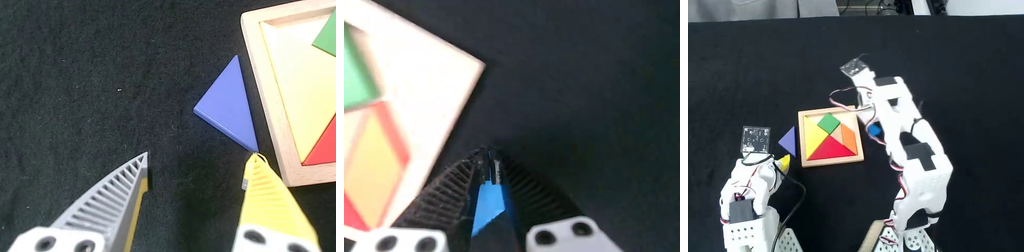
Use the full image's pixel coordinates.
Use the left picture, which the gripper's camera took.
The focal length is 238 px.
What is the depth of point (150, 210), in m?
0.145
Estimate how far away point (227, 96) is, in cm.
15.3
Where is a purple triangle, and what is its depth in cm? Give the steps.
Pixel: (228, 105)
Opposite edges: (196, 114), (247, 103)
Apparent size = √((247 − 196)² + (114 − 103)²) = 52 px
True size ≈ 3.3 cm
Distance from the camera = focal length × true size ÷ apparent size = 238 × 3.3 ÷ 52 = 15.1 cm
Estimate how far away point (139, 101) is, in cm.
16.6
